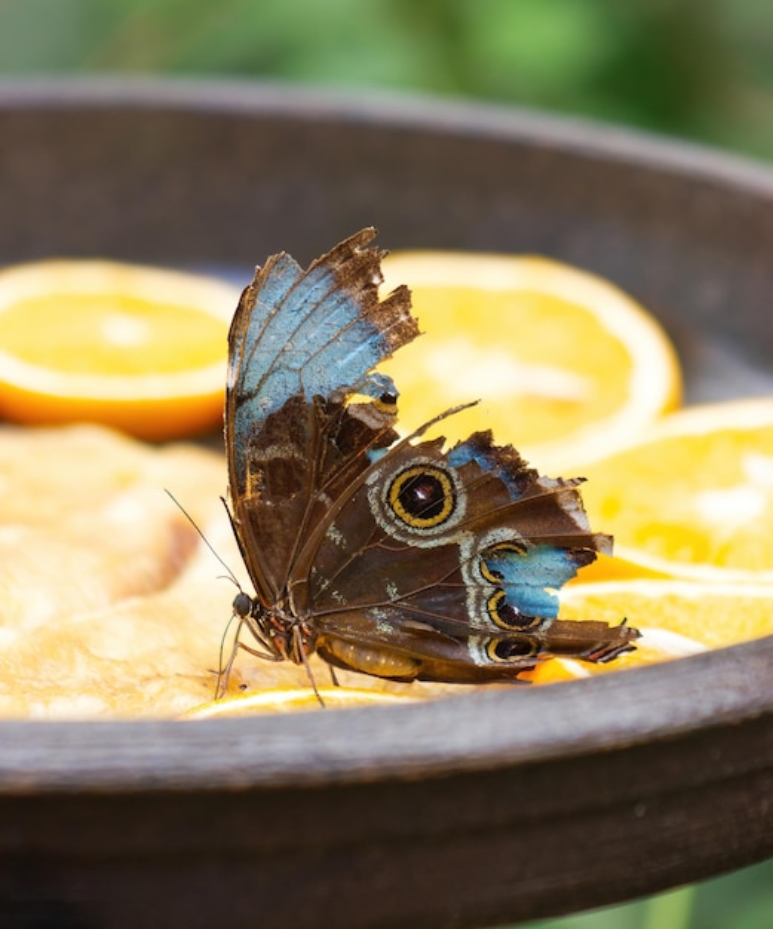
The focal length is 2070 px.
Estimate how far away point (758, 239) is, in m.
0.53
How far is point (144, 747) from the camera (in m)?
0.28
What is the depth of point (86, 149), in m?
0.56
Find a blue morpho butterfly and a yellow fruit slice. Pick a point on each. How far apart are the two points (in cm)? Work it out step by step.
Blue morpho butterfly: at (386, 500), depth ≈ 36.5 cm
Yellow fruit slice: at (528, 353), depth ≈ 52.7 cm
Difference in the image plane ≈ 5.0 cm
Depth difference = 52.7 - 36.5 = 16.2 cm
Distance = √(difference in the image plane² + depth difference²) = √(5.0² + 16.2²) = 17.0 cm
